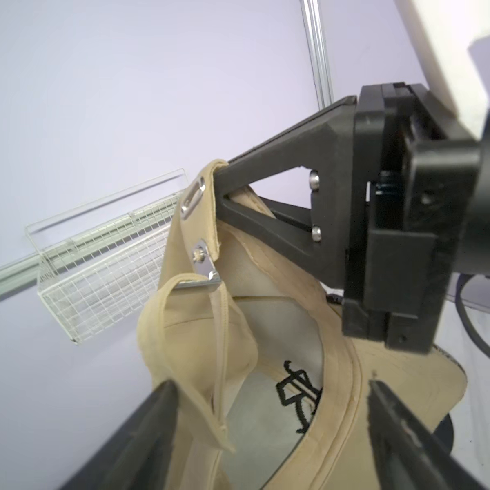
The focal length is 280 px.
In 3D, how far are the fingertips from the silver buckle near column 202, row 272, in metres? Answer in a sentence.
From the fingertips, the distance to the silver buckle near column 202, row 272 comes to 0.053 metres.
